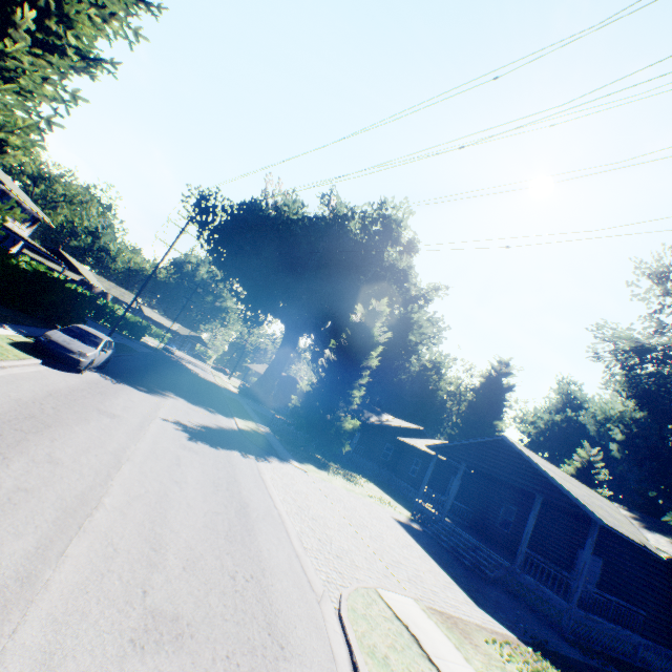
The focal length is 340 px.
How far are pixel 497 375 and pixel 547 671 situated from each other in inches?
2047

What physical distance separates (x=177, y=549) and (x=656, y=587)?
2082 cm

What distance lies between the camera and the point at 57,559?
4250 mm

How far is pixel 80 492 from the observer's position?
5852mm

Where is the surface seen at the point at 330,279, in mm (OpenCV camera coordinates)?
(-761, -7403, 44281)

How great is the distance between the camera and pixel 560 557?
1836 cm

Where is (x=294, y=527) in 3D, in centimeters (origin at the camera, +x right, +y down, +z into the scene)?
(-115, 532, 934)

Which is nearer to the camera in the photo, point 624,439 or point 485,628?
point 485,628

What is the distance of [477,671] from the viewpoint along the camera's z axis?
264 inches

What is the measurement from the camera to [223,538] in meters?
6.85

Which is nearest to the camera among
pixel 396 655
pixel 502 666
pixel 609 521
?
pixel 396 655

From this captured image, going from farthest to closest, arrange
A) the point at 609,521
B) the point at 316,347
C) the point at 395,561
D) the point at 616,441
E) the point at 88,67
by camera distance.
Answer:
the point at 316,347, the point at 616,441, the point at 609,521, the point at 88,67, the point at 395,561

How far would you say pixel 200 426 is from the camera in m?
15.5

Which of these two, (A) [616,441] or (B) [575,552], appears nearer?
(B) [575,552]

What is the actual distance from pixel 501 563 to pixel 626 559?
6.08m

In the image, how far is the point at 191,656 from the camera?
3906 mm

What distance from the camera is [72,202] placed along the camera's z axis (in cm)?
7850

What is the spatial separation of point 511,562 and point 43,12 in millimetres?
28937

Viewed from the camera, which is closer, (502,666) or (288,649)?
(288,649)

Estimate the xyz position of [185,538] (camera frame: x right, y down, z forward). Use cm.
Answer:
(-276, 370, 615)

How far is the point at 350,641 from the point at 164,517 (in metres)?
3.98

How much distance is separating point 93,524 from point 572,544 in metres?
22.6

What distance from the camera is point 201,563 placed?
5664mm
